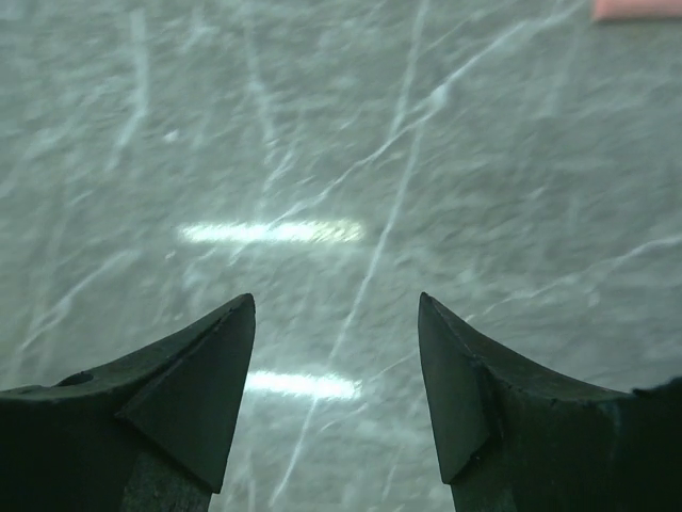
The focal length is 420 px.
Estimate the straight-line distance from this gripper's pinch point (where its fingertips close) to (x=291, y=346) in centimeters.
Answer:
20.4

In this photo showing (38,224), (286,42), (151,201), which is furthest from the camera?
(38,224)

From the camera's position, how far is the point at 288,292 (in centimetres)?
34.2

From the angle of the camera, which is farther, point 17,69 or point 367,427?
point 17,69

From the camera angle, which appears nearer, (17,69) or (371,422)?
(371,422)

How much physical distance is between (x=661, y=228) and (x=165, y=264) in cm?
38.7

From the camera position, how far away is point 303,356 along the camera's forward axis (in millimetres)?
338

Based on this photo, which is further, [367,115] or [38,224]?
[38,224]

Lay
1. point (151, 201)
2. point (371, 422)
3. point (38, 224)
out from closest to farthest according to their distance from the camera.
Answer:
point (371, 422), point (151, 201), point (38, 224)

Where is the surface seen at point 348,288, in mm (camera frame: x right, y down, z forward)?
(-1, 27, 331)

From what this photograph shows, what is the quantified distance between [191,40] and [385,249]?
0.255m

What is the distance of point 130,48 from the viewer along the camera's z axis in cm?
38.3

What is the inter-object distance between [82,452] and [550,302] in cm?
30.3

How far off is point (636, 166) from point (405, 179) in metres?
0.162

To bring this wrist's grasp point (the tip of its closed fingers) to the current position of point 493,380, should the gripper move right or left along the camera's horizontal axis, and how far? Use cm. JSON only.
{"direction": "right", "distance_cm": 3.2}

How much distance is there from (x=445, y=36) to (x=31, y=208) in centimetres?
41.0

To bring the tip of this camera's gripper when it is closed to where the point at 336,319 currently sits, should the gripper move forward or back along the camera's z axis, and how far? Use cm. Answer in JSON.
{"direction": "forward", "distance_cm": 18.4}

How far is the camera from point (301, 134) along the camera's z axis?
0.344m

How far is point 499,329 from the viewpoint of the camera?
0.306 metres

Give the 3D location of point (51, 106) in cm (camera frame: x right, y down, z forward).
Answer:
(-28.8, -14.3, 40.0)

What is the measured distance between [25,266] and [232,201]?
0.227m

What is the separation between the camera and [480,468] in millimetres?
80

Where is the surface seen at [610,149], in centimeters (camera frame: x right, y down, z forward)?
(18.5, -7.4, 29.4)

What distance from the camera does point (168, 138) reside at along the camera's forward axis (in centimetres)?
37.1

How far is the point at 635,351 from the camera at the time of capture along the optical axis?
287mm

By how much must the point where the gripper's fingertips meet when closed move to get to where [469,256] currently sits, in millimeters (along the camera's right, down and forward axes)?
(95, -16, 163)

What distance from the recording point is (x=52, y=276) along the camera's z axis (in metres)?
0.394
